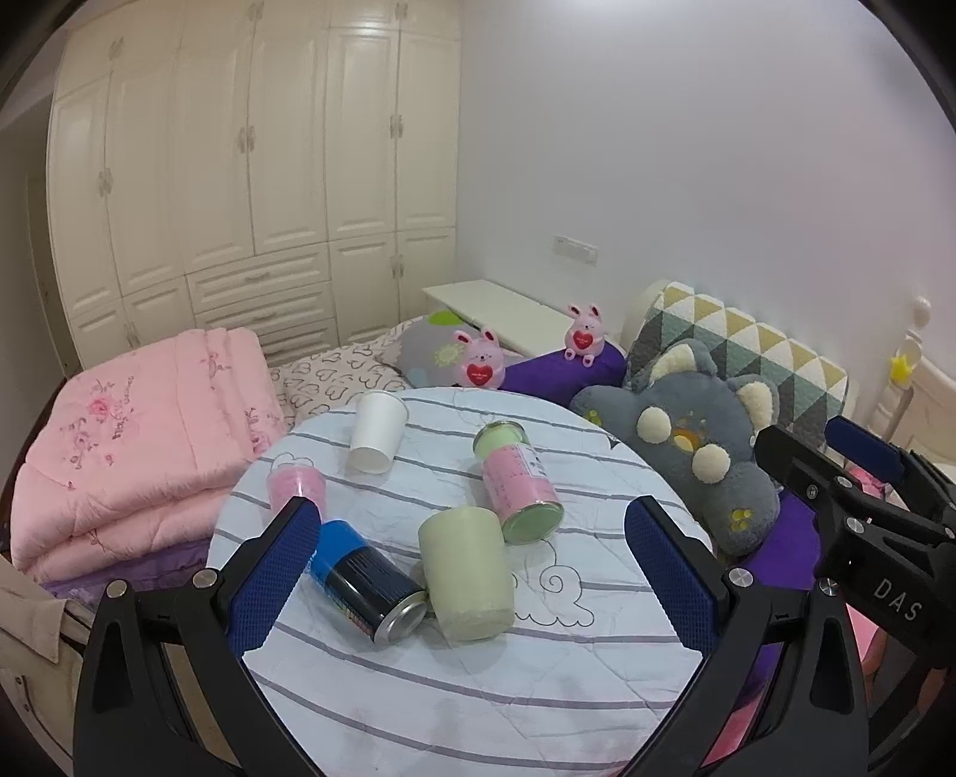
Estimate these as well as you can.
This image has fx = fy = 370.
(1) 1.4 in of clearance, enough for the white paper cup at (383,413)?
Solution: no
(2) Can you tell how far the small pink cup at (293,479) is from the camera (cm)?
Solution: 34.5 cm
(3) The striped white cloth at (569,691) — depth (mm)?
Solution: 220 mm
